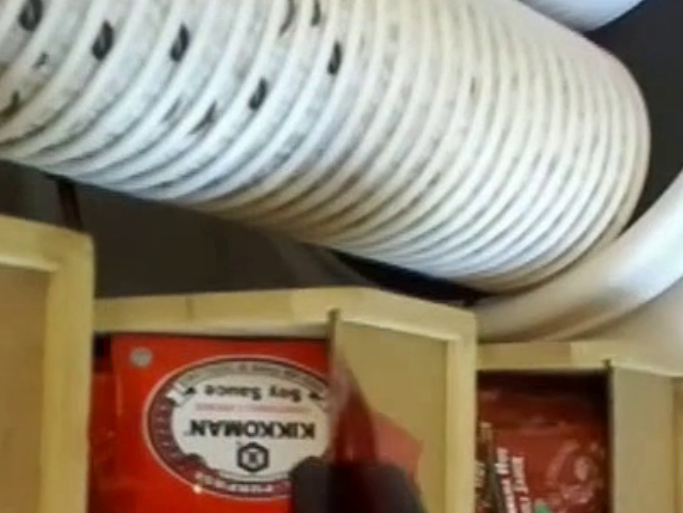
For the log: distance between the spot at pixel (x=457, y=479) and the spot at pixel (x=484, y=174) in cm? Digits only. 9.6
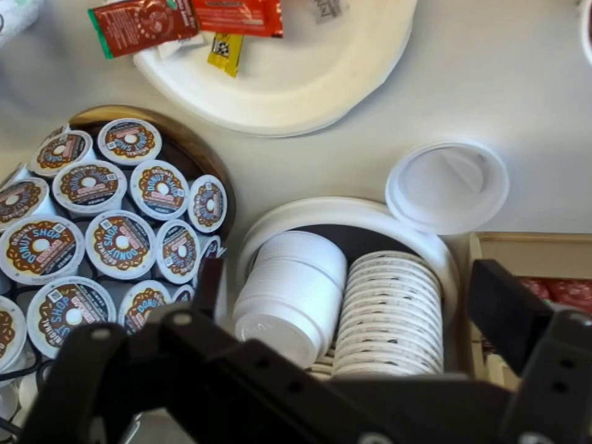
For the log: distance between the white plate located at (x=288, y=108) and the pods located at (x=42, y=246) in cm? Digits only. 20.7
